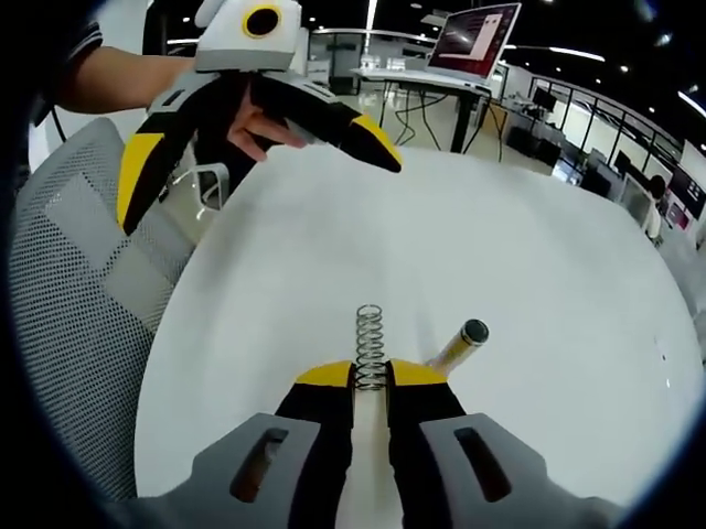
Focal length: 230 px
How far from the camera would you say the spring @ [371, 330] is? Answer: Approximately 13.8 centimeters.
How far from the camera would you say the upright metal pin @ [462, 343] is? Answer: Approximately 8.1 centimeters.
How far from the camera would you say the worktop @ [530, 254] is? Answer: Approximately 20.3 centimeters.
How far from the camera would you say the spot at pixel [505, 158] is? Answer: Approximately 306.4 centimeters.
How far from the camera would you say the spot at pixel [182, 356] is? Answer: Approximately 11.1 centimeters.
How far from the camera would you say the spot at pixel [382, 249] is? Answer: Approximately 19.2 centimeters.
